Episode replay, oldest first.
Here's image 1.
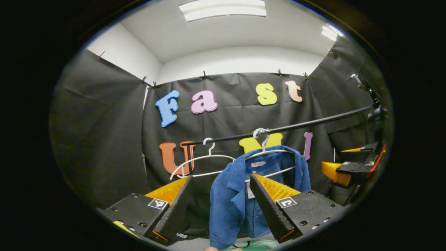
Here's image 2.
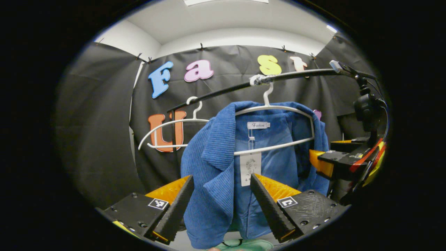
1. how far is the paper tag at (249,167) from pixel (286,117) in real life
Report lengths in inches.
5.7
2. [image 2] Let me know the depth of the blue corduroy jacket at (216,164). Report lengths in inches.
6.6
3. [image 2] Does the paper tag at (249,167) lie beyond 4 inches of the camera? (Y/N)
Y
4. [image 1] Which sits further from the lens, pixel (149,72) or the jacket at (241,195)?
pixel (149,72)
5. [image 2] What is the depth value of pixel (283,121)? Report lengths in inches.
8.4
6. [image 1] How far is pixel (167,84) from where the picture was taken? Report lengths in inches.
34.7
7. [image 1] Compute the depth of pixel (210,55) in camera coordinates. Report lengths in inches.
66.0
